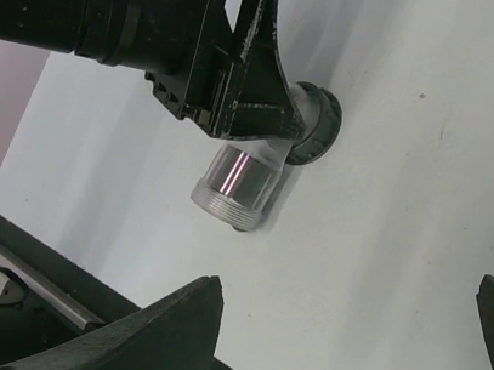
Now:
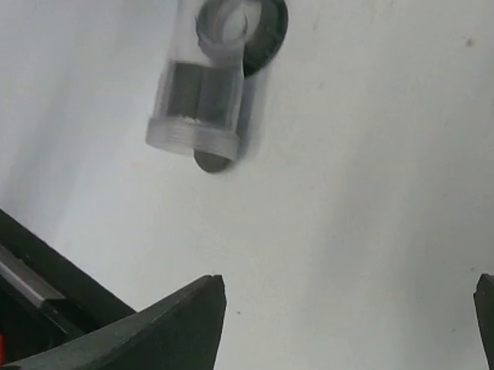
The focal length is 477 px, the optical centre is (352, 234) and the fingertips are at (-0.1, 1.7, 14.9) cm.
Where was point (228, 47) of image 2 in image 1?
[276, 146]
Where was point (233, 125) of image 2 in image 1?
[262, 203]
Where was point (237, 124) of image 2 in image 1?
[265, 203]
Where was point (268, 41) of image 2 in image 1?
[313, 149]
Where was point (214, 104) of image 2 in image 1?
[250, 184]
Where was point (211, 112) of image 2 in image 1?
[247, 188]
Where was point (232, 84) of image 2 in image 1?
[272, 172]
